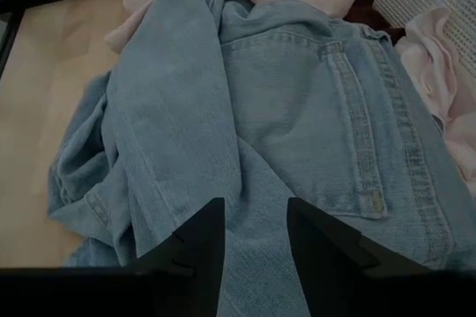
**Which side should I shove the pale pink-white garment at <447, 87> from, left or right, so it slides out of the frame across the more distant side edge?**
Right.

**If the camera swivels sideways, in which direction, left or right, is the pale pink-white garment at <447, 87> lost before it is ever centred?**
Left.

